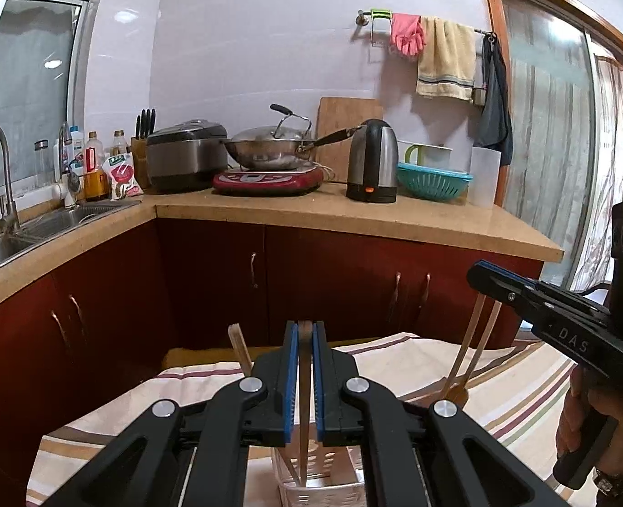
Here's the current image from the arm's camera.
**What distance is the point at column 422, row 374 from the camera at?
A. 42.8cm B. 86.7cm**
A

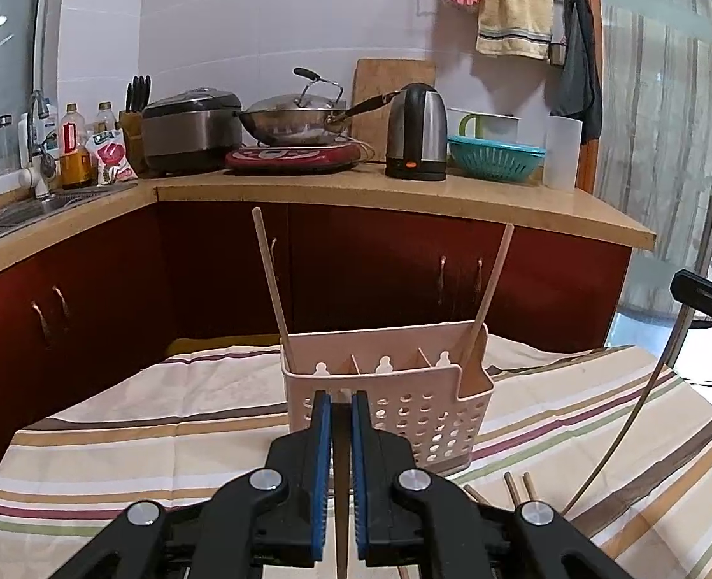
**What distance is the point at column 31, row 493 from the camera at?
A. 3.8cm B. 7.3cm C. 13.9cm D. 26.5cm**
D

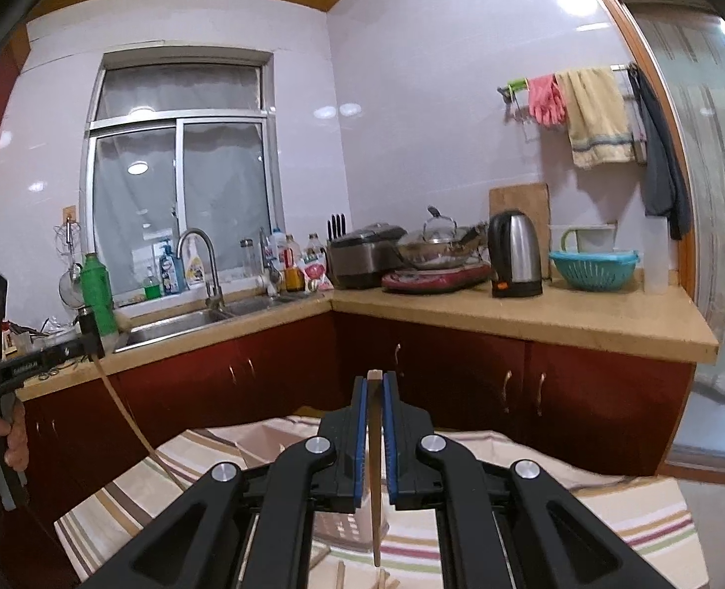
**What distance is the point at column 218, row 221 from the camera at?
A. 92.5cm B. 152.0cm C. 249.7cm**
B

